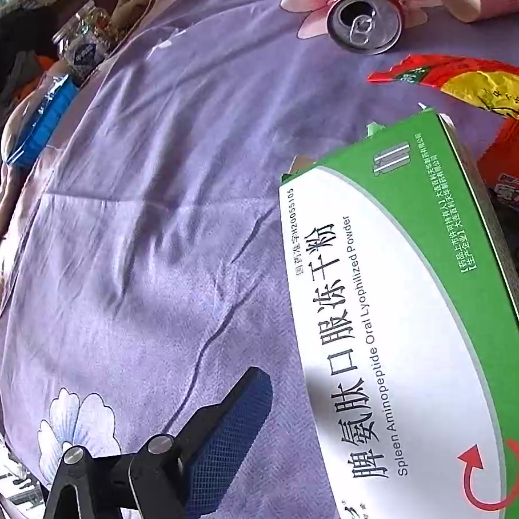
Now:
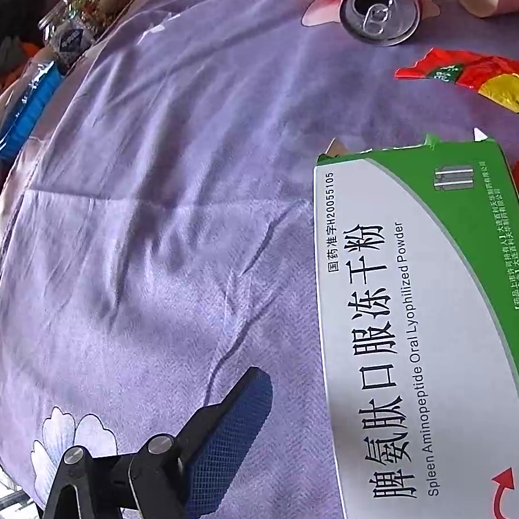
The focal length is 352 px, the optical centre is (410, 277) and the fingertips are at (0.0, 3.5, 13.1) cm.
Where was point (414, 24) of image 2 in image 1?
[397, 33]
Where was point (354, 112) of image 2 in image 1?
[339, 117]
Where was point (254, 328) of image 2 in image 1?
[238, 312]
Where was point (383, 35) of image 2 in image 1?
[369, 44]
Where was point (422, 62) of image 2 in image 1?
[396, 66]
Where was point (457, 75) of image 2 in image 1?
[422, 76]
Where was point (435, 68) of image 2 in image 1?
[404, 72]
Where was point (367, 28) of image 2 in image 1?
[353, 38]
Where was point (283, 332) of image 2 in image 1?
[263, 316]
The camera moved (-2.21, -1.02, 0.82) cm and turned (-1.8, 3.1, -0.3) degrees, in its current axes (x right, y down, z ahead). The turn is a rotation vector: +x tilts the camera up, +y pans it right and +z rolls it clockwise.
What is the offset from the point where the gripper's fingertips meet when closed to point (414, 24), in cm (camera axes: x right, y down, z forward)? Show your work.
Match in image 1: (397, 33)
Lens distortion: too large to triangulate
Depth: about 19.3 cm
Right of the camera: about 0.2 cm
Down from the camera: about -17.0 cm
Offset = (right, down, depth) - fingertips = (0.2, -17.0, 19.3) - (0.0, 3.5, 13.1) = (0.2, -20.5, 6.2) cm
If I closed now, would that point be between the fingertips? no
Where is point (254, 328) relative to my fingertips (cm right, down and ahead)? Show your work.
Match in image 1: (238, 312)
Lens distortion: too large to triangulate
Depth: about 13.8 cm
Right of the camera: about -6.7 cm
Down from the camera: about 2.2 cm
Offset = (right, down, depth) - fingertips = (-6.7, 2.2, 13.8) - (0.0, 3.5, 13.1) = (-6.7, -1.3, 0.7) cm
If I closed now, would that point be between the fingertips? no
